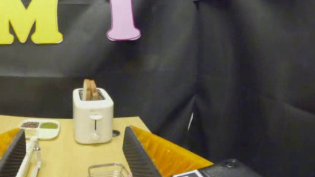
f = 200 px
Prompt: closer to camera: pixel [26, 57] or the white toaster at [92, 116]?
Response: white toaster at [92, 116]

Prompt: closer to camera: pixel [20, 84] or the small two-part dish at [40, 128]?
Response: small two-part dish at [40, 128]

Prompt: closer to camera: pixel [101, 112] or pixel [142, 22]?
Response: pixel [101, 112]

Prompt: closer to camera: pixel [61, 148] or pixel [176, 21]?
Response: pixel [61, 148]

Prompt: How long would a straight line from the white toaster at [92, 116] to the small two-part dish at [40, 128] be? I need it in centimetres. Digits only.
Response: 25

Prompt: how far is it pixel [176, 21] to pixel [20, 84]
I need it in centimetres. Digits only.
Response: 87

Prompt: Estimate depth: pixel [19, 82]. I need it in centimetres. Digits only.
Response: 75

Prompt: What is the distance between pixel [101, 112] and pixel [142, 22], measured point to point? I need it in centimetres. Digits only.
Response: 59

